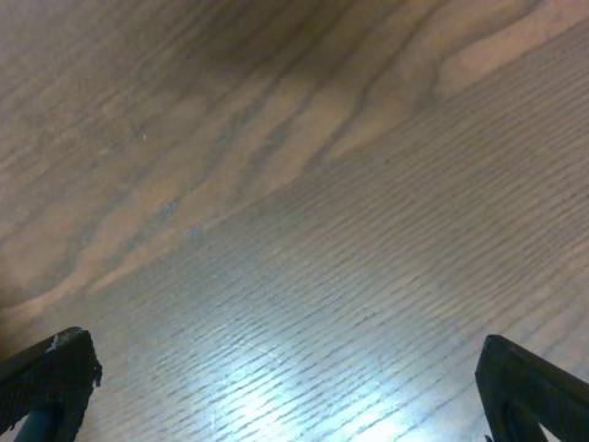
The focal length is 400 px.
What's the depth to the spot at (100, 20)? 20.8 cm
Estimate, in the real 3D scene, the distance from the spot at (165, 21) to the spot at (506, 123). 18.8 cm
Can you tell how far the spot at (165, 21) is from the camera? 20.8 cm
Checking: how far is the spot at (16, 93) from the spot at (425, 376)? 27.7 cm
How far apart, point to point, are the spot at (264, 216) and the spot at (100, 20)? 13.7 cm
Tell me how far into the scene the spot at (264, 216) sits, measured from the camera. 21.8 cm
